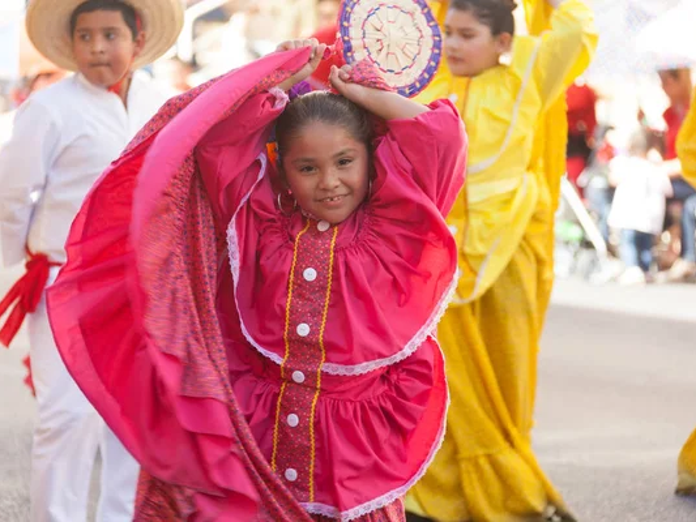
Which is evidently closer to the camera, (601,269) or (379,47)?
(379,47)

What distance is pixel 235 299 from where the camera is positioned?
12.3 feet

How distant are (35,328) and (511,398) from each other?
1.81 meters

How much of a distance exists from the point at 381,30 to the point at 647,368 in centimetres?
593

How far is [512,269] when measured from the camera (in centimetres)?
575

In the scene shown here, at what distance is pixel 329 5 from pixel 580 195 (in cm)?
699

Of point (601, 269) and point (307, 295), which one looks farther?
point (601, 269)

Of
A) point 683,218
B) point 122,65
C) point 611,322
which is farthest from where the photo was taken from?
point 683,218

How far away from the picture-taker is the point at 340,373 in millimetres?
3672

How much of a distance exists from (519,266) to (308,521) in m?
2.32

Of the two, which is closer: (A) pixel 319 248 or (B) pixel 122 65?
(A) pixel 319 248

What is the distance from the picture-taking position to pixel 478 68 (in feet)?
18.8

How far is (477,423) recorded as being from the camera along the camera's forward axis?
568cm

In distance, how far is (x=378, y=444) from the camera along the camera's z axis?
147 inches

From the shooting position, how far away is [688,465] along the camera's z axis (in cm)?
638

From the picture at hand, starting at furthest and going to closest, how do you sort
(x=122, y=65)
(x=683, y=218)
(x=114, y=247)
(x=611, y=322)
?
(x=683, y=218)
(x=611, y=322)
(x=122, y=65)
(x=114, y=247)

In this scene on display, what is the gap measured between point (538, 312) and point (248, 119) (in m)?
2.47

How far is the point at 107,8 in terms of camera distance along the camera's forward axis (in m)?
5.41

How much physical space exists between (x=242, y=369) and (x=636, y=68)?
30.0 feet

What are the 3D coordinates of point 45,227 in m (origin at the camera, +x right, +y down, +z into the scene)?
(-1.05, -0.12, 5.24)

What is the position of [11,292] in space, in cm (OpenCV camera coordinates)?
(-119, 11, 530)

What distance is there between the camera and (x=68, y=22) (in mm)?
5564

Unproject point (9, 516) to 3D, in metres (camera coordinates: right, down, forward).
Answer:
(-1.28, 0.97, 5.70)
